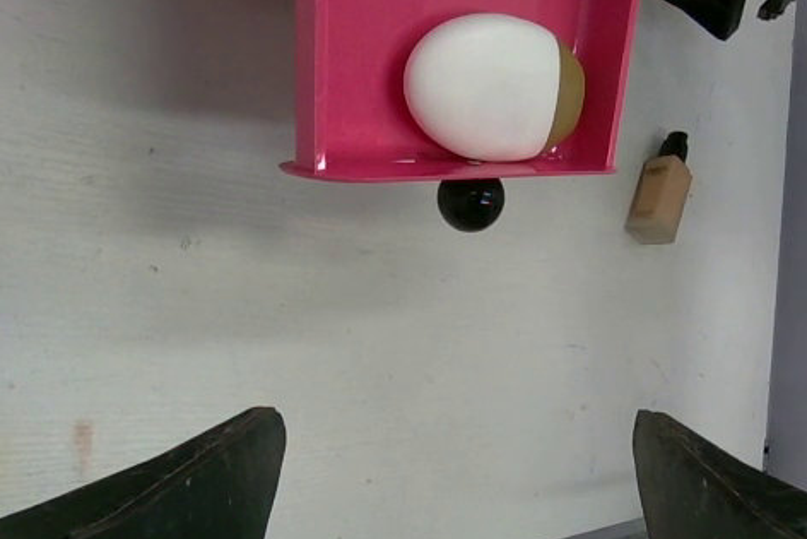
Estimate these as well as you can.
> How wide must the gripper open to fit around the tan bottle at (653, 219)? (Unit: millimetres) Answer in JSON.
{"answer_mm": 40}
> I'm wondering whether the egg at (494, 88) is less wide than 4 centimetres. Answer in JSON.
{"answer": false}
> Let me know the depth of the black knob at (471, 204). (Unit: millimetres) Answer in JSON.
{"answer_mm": 296}
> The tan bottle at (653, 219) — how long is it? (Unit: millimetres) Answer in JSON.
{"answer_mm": 100}
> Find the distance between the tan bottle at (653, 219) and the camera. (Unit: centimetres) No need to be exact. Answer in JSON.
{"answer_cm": 55}
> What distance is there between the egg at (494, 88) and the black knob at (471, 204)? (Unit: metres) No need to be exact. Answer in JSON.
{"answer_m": 0.05}
